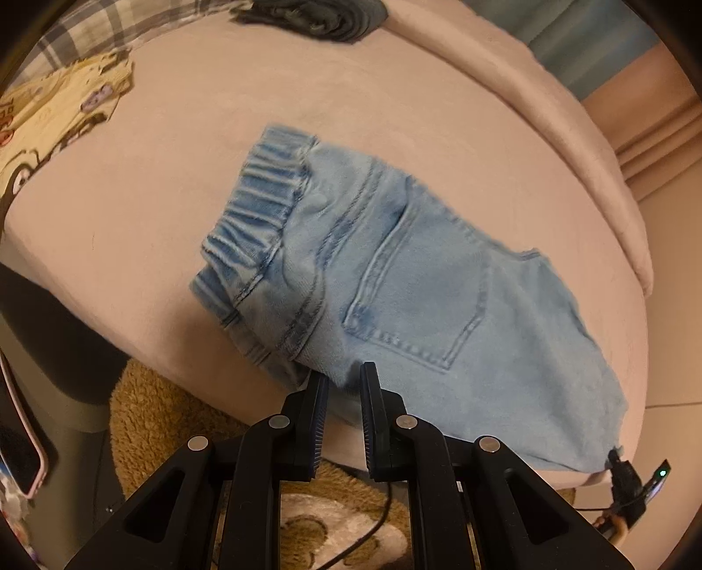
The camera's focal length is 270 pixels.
| measured depth of the pants at (420,280) | 206 mm |
| depth reading for the pink bed at (184,205) | 186 mm |
| the spot at pixel (245,221) camera range | 141 mm |
| lens-to-spot at pixel (298,94) distance | 266 mm |
| camera range to the spot at pixel (138,236) | 166 mm |
